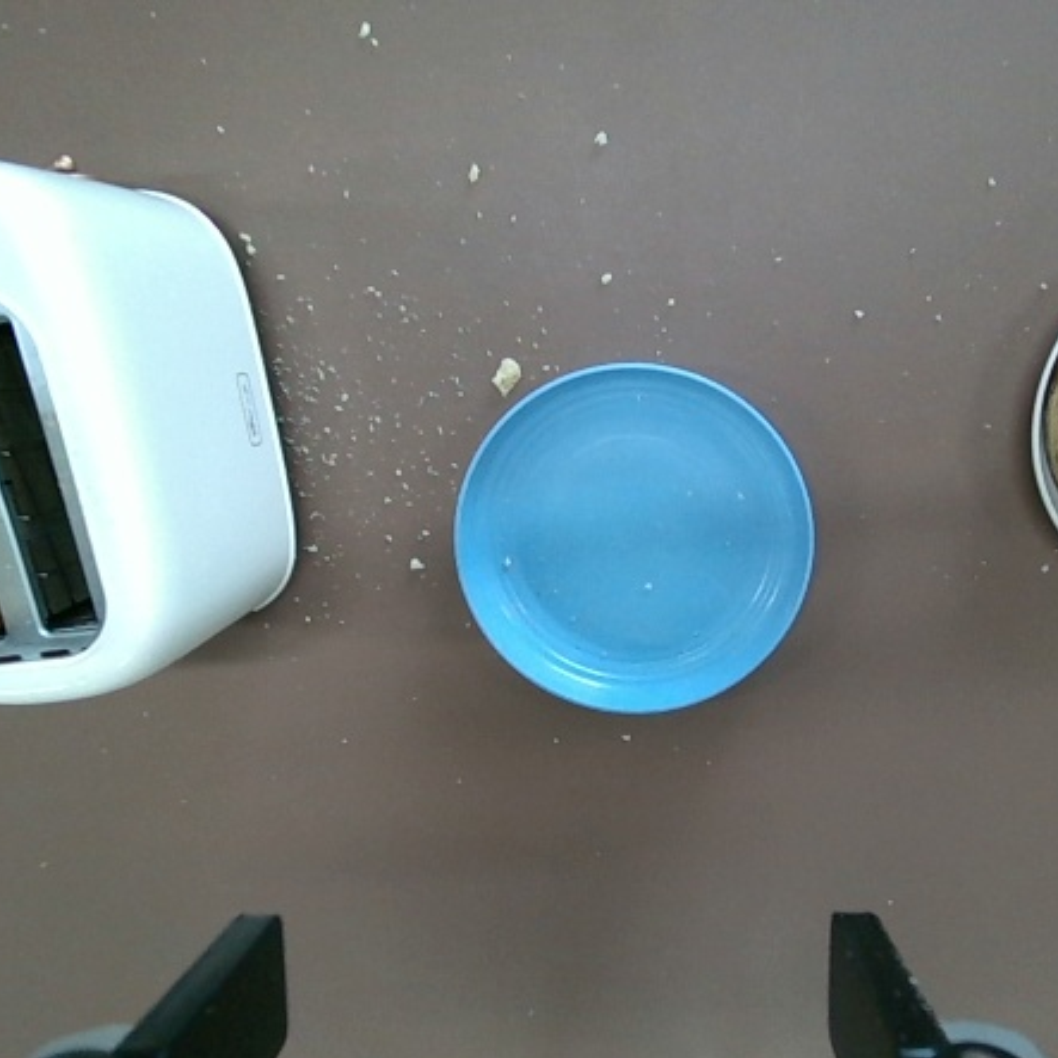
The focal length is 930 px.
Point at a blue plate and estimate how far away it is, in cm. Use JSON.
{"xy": [636, 514], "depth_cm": 52.5}
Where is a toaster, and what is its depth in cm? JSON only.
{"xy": [68, 309], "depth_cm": 35.5}
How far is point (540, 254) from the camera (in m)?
0.494
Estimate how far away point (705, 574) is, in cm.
53.2
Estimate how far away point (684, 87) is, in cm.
46.8
